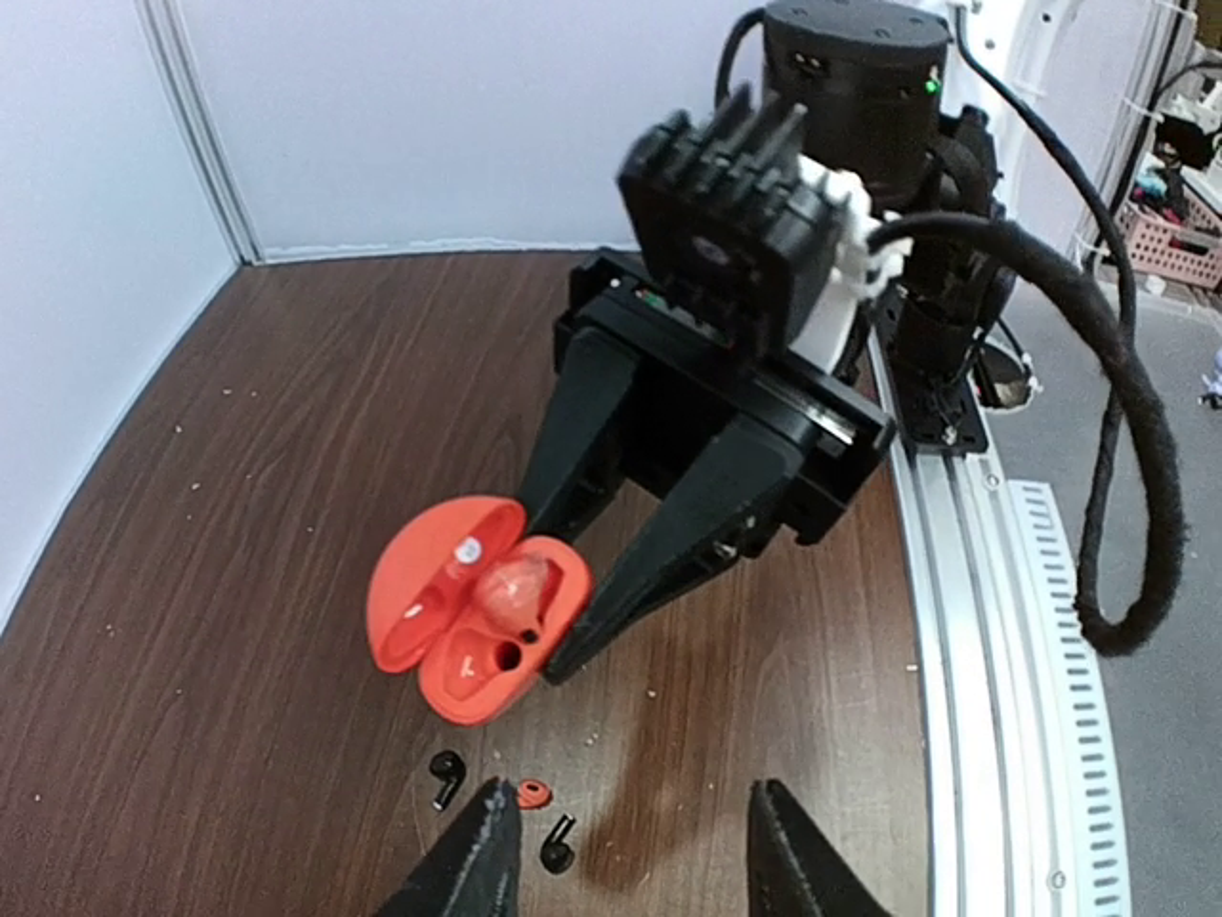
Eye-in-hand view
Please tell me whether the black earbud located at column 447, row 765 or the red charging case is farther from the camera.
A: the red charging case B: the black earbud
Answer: B
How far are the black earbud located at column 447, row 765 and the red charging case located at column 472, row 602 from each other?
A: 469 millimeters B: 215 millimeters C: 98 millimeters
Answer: B
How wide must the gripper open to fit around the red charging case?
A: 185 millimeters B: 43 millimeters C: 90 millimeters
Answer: B
